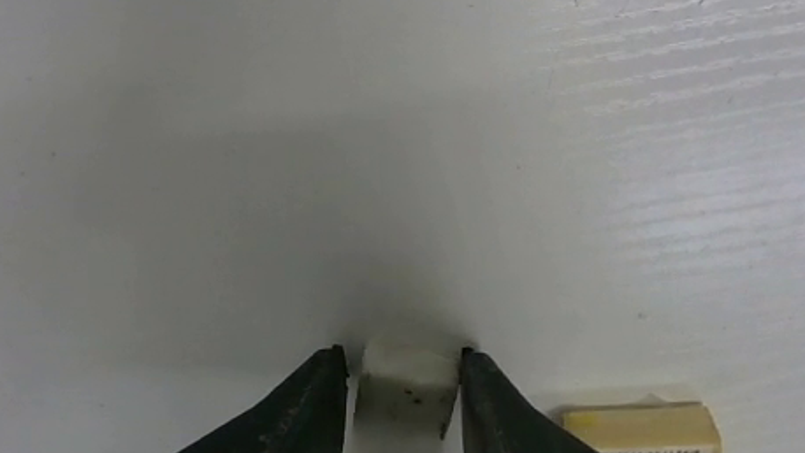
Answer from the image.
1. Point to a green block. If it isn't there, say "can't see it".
can't see it
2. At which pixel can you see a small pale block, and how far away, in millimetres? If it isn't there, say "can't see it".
<399, 446>, 149 mm
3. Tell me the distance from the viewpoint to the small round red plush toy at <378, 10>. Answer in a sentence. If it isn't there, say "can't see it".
can't see it
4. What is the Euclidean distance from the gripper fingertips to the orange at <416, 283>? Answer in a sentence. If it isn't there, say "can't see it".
can't see it
